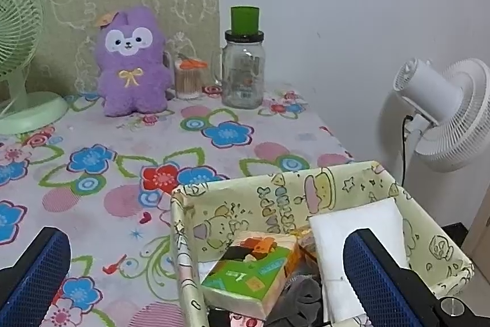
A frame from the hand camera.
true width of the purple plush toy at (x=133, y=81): 13 cm
